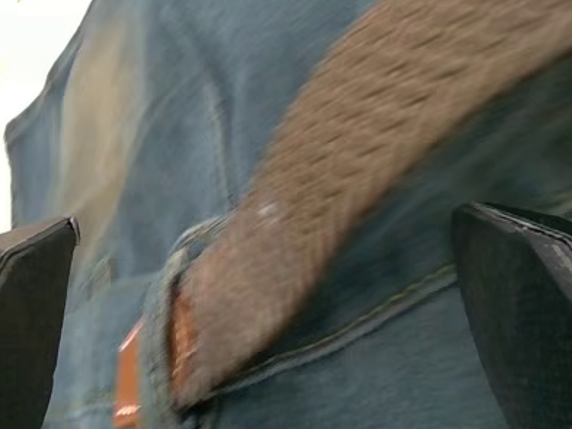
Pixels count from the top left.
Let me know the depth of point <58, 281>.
0.090 m

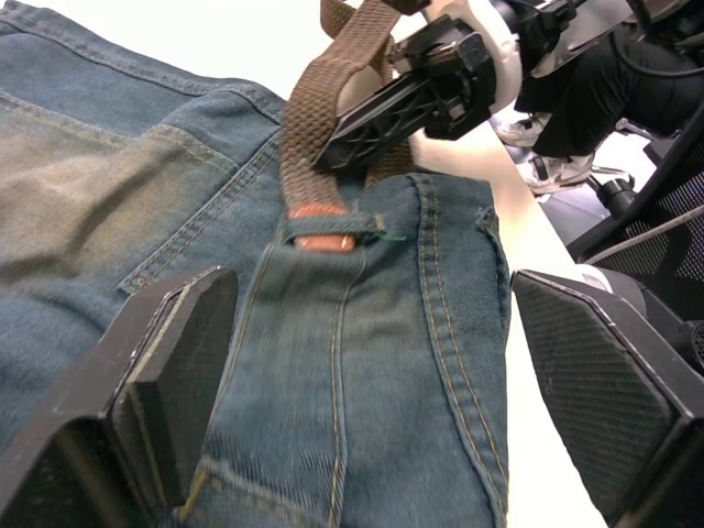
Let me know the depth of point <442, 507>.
0.146 m

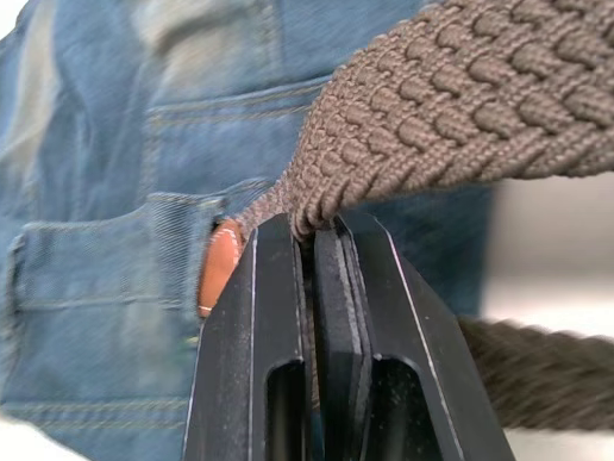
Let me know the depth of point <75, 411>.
0.207 m

